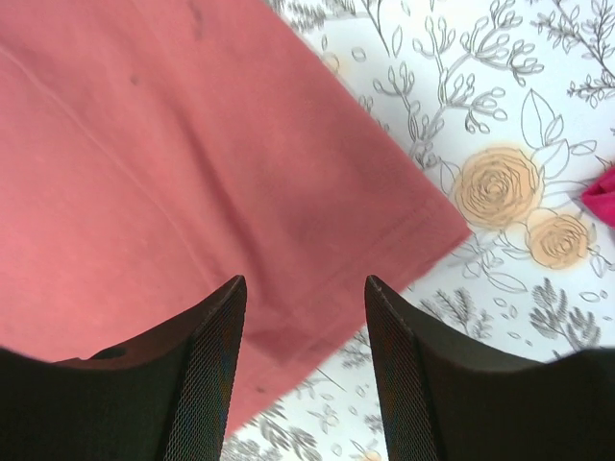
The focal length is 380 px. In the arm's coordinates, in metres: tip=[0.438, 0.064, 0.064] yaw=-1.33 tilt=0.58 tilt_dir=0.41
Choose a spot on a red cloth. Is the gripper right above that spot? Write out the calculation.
Red cloth: pixel (184, 151)
Going straight down, the gripper lands at: (315, 246)
Error right in the picture ~ -0.068 m
Error up in the picture ~ 0.047 m
Picture right, in the arm's axes = (cos(yaw), sin(yaw)) = (cos(-1.33), sin(-1.33)) = (0.238, -0.971)
Picture up, in the arm's axes = (-sin(yaw), cos(yaw)) = (0.971, 0.238)
Move = error right * picture right + error up * picture up = -0.068 * (0.238, -0.971) + 0.047 * (0.971, 0.238) = (0.029, 0.077) m
Target = tip + move = (0.438, 0.064) + (0.029, 0.077) = (0.467, 0.141) m
Length of the move = sqrt(0.029**2 + 0.077**2) = 0.082 m
Lined up (within 0.02 m)? 0.082 >= 0.02, so no
